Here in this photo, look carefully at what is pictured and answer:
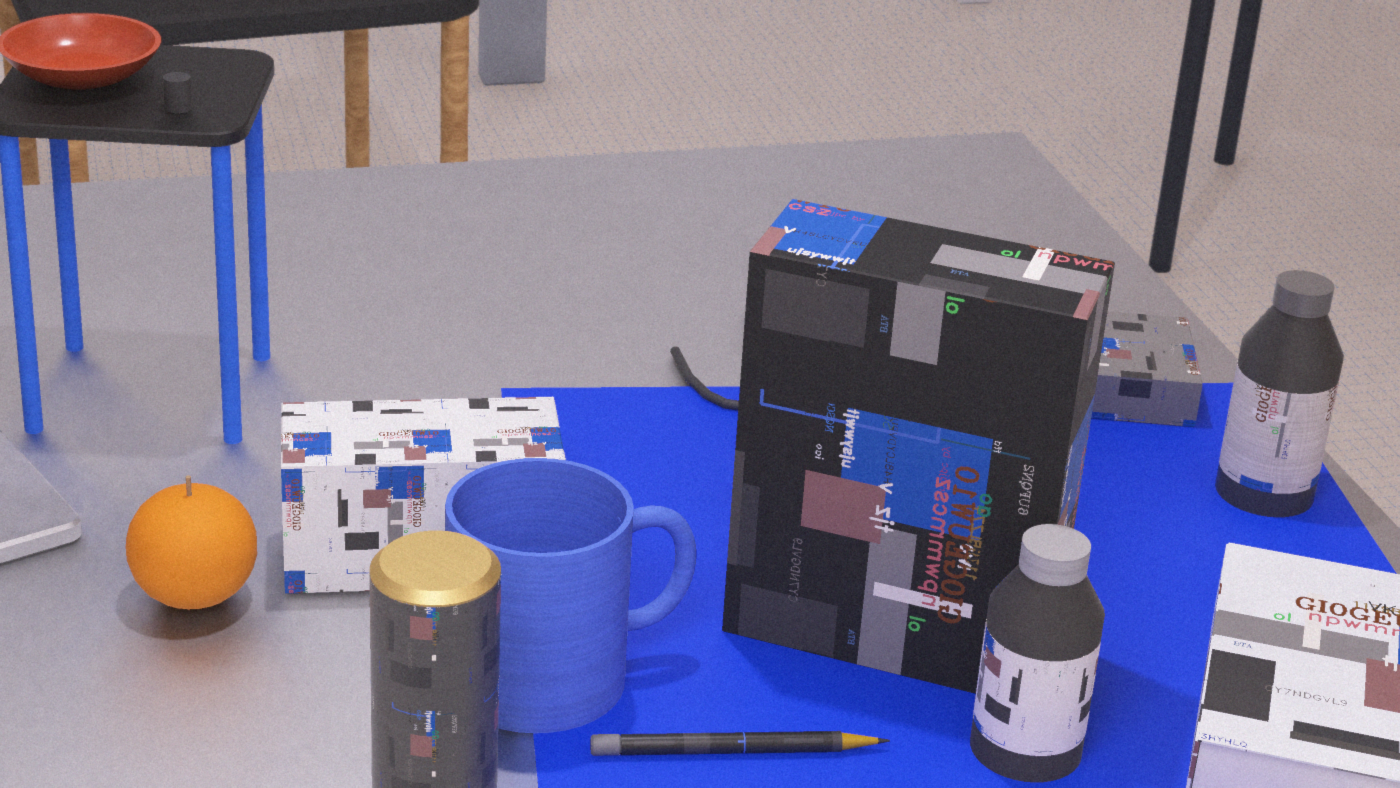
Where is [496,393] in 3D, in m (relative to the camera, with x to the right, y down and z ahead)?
(-0.116, 0.000, 1.374)

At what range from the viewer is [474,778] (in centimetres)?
100.4

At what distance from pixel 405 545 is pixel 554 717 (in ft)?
0.493

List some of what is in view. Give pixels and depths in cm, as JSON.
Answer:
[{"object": "bowl", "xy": [79, 49], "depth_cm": 128.9}, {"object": "mug", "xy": [564, 591], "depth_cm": 106.2}]

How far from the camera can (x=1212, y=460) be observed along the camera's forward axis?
135.1 centimetres

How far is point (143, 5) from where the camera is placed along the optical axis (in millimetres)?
2282

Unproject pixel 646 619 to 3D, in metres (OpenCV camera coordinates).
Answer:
(-0.025, 0.106, 1.138)

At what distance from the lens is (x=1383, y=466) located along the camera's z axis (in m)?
2.576

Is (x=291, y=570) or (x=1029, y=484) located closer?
(x=1029, y=484)

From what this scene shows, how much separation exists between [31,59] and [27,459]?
0.210 metres

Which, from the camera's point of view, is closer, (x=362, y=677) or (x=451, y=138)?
(x=362, y=677)

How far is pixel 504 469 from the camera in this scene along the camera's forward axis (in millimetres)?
1119

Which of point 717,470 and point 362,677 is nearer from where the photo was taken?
point 362,677

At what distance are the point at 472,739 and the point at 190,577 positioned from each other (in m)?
0.214

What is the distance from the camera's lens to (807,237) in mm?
1092

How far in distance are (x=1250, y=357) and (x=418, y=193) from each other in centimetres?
59.5

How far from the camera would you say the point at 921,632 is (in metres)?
1.137

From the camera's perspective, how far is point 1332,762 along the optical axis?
3.465 feet
